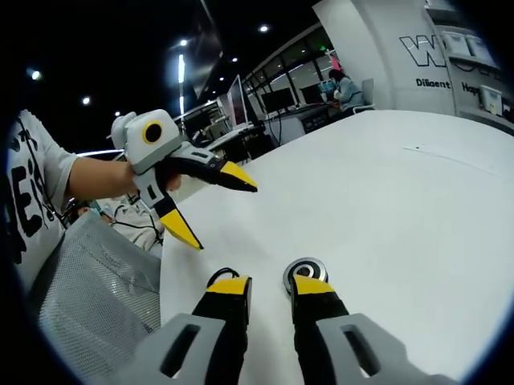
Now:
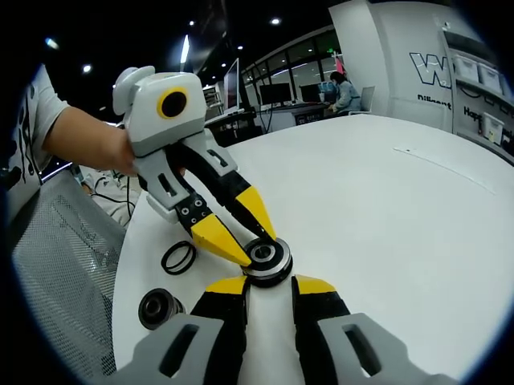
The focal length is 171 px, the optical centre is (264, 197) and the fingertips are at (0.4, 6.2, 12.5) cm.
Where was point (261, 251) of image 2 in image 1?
[301, 271]
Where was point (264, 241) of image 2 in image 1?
[302, 262]
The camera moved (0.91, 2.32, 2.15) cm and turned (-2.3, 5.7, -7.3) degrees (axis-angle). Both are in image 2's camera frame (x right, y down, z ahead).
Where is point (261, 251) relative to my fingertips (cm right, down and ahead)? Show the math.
Same point in image 1: (301, 271)
Lens distortion: too large to triangulate
Estimated depth ≈ 13.1 cm
Right of the camera ≈ -0.3 cm
Down from the camera ≈ 4.3 cm
From the fingertips = (right, down, depth) − fingertips = (-0.3, 4.3, 13.1) − (0.4, 6.2, 12.5) = (-0.7, -1.9, 0.6) cm
Would closing now pinch that exact spot? no
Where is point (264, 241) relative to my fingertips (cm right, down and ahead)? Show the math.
Same point in image 1: (302, 262)
Lens distortion: too large to triangulate
Estimated depth ≈ 13.7 cm
Right of the camera ≈ 0.0 cm
Down from the camera ≈ 3.7 cm
From the fingertips = (right, down, depth) − fingertips = (0.0, 3.7, 13.7) − (0.4, 6.2, 12.5) = (-0.4, -2.5, 1.2) cm
Would closing now pinch that exact spot? no
